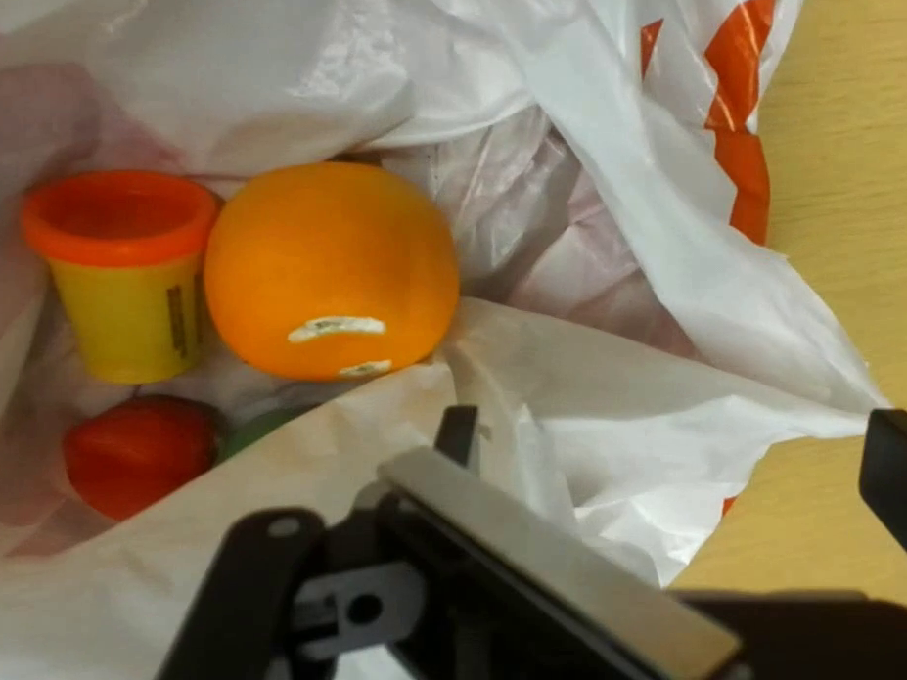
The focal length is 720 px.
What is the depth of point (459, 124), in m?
0.224
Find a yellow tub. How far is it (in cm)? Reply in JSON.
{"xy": [129, 314], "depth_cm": 21.9}
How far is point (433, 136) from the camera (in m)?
0.226
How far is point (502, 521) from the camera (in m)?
0.102
